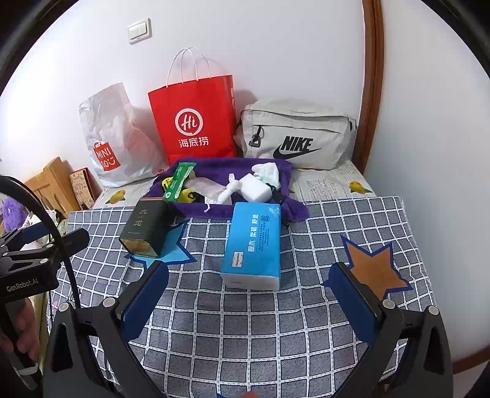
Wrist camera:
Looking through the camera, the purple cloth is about 0.405 meters away.
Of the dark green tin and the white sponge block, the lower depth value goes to the dark green tin.
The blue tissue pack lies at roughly 0.296 meters from the camera.
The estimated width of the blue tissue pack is 0.088 meters.
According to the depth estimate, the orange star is 0.299 meters from the camera.
